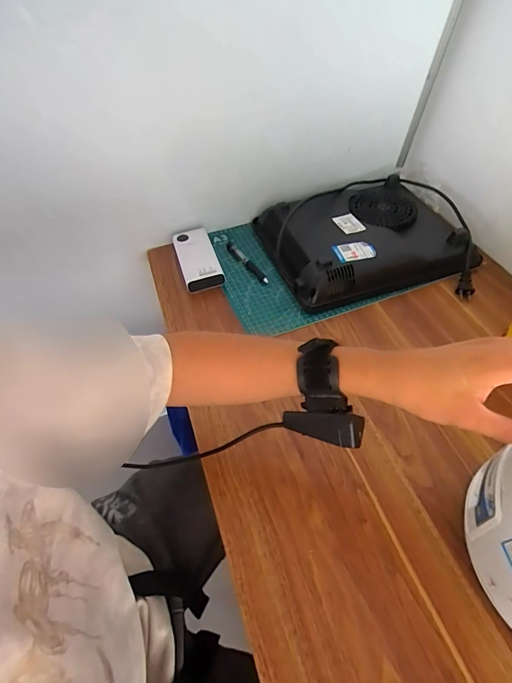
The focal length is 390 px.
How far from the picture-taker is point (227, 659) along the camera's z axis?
0.531 m

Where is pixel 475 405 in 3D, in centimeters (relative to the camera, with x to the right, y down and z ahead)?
(16.5, 4.8, 29.0)

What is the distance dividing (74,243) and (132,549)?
1.609 ft

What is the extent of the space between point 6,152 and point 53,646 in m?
0.539

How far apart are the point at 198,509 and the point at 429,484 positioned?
32.9cm

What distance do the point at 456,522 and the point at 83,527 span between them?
14.97 inches

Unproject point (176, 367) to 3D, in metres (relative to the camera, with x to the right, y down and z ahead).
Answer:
(-0.077, 0.025, 0.375)

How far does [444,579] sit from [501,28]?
79.9 centimetres

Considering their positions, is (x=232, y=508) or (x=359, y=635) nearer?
(x=359, y=635)

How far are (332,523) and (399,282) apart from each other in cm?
41.6

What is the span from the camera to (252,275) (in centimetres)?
69.8

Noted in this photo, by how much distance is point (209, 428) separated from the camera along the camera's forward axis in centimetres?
52.0

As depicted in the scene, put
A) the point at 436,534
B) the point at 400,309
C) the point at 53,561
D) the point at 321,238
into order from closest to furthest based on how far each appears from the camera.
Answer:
the point at 53,561, the point at 436,534, the point at 400,309, the point at 321,238

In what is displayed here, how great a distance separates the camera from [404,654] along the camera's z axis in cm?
35.2

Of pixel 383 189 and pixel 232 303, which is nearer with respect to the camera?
pixel 232 303

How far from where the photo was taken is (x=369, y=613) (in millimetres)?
373

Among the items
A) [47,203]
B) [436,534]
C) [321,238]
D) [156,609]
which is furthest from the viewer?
[321,238]

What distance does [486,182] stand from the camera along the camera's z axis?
770 mm

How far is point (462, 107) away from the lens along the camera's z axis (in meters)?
0.702

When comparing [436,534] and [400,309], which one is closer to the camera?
[436,534]

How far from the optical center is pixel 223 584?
109.1 cm

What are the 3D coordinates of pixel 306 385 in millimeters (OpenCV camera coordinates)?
(44, 38, 339)

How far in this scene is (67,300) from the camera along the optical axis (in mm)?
771
